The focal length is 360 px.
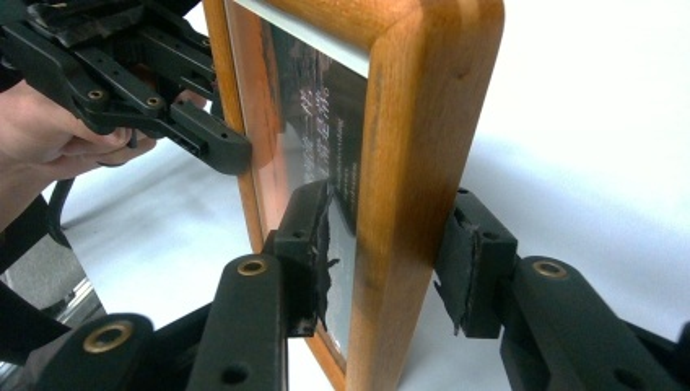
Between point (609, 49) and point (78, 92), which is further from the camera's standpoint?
point (609, 49)

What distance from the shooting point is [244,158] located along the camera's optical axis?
0.546 ft

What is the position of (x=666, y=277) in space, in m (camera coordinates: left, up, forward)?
(-0.139, -0.036, 0.152)

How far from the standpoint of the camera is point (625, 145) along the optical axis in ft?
0.619

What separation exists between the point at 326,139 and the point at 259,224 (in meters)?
0.113

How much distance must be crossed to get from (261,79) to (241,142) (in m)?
0.041

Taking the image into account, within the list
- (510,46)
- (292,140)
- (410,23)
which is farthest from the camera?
(510,46)

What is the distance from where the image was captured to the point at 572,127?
0.206 meters

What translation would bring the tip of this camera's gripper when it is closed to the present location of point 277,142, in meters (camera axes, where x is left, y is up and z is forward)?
(0.034, 0.027, 0.023)

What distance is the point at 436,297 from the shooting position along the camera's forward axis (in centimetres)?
18.3

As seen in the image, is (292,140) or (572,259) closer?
(292,140)

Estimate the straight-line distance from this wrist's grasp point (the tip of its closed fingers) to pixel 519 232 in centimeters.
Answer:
11.2

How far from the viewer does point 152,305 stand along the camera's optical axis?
0.253 metres

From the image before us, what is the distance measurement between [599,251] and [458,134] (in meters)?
0.142

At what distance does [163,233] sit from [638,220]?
316 mm

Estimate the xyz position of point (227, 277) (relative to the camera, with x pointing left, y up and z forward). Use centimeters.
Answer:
(2.2, -1.6, 6.7)

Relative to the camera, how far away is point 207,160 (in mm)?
173

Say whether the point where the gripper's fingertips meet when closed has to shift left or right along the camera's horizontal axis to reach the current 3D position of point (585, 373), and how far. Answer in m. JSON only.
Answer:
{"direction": "right", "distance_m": 0.024}

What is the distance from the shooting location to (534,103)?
0.225m

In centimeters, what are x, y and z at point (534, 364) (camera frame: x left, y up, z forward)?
(-3.4, -3.0, 6.3)

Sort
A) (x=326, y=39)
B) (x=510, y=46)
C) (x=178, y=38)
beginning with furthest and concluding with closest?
(x=510, y=46) → (x=178, y=38) → (x=326, y=39)

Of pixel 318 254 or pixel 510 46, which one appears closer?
pixel 318 254

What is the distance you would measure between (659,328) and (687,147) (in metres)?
0.095

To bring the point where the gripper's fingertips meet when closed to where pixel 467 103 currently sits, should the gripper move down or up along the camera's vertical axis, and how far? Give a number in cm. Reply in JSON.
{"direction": "up", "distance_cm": 2.4}

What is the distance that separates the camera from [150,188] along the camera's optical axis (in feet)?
1.100

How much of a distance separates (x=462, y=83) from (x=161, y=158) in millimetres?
357

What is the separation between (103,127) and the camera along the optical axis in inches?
6.40
